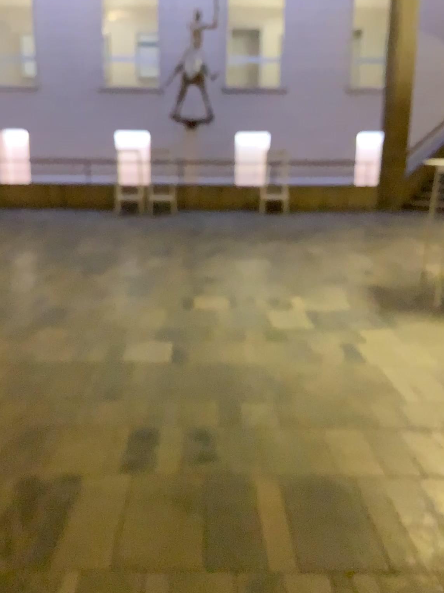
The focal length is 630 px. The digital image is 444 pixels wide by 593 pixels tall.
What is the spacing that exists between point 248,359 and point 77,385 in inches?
43.5

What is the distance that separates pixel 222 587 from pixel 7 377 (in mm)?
2150

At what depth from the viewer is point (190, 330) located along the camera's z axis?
4.60 m

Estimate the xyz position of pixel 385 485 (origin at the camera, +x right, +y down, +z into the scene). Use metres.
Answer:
(0.67, 0.77, 2.58)

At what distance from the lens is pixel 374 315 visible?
16.5ft

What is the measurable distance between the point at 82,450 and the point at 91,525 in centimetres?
60

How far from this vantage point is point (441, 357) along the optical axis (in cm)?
414

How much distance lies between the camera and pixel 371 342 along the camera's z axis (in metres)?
4.40

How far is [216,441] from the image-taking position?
294 centimetres

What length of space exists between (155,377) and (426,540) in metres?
1.90

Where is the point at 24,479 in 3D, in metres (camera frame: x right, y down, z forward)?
(-0.81, 0.75, 2.56)

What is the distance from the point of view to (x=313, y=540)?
2.21m

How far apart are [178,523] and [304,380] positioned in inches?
62.7

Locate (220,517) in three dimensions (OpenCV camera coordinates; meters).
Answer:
(-0.01, 0.82, 2.34)

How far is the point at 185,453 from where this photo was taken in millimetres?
2819

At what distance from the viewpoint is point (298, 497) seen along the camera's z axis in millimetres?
2484

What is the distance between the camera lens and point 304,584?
1990 mm
